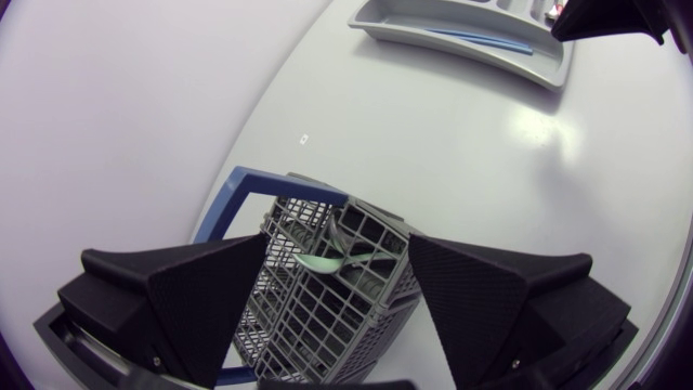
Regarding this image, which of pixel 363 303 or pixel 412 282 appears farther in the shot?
pixel 412 282

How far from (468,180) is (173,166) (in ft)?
2.163

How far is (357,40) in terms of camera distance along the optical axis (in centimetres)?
43.6

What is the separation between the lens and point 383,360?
230 mm

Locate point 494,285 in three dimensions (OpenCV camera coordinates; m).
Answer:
(0.039, 0.027, 0.047)

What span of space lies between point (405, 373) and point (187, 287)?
11.00 inches

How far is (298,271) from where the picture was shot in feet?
0.635

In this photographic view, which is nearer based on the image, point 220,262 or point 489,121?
point 220,262

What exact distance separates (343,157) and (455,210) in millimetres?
183

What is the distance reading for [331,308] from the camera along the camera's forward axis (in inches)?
6.66

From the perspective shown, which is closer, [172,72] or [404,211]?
[404,211]

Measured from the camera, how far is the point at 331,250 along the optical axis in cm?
18.2

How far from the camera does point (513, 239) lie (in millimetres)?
193

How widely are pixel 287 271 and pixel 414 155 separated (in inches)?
7.89

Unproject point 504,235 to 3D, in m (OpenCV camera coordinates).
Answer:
(0.170, 0.059, 0.201)

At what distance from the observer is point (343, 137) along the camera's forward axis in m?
0.379

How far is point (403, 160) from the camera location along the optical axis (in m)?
0.303
